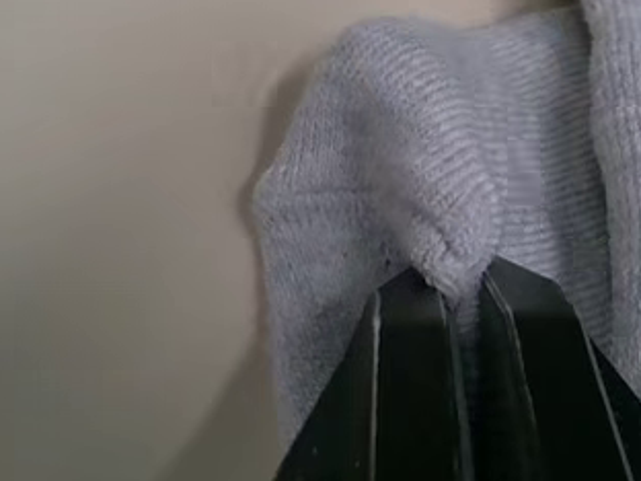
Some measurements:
Guess how far the spot at pixel (405,350) is from the lens. Answer: Its depth is about 0.074m.
Of the two, the spot at pixel (627,391) and the spot at pixel (524,216), which one is farther back? Answer: It would be the spot at pixel (524,216).
Estimate the distance between the camera and the spot at pixel (99,451). Answer: 0.101m.
